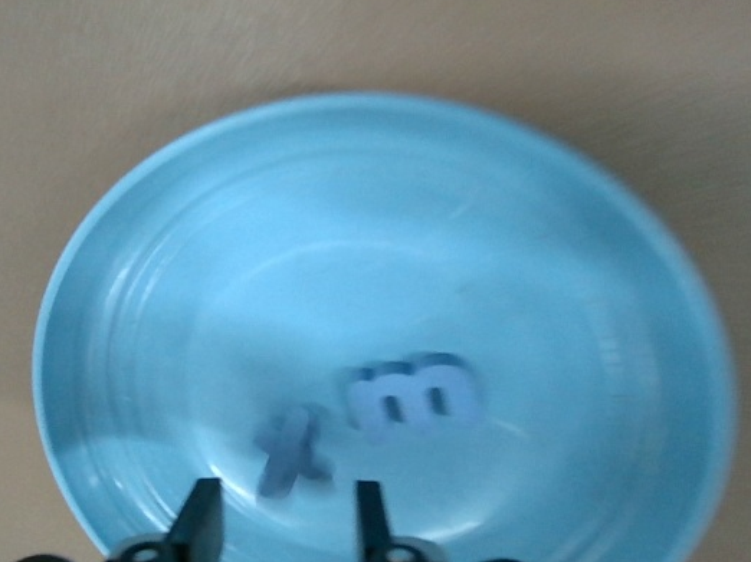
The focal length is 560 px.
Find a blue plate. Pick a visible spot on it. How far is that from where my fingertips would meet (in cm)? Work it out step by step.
Where the fingertips would meet: pixel (286, 531), depth ≈ 16.4 cm
Blue plate: pixel (340, 289), depth ≈ 16.9 cm
Forward = object depth − fingertip depth = 16.9 − 16.4 = 0.5 cm
Right of the fingertips ≈ 1.6 cm
Down from the fingertips ≈ -7.2 cm
Distance = √(forward² + right² + down²) = √(0.5² + 1.6² + (-7.2)²) = 7.4 cm
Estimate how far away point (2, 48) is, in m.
0.16
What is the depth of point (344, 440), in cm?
18.8
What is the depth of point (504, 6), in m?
0.14
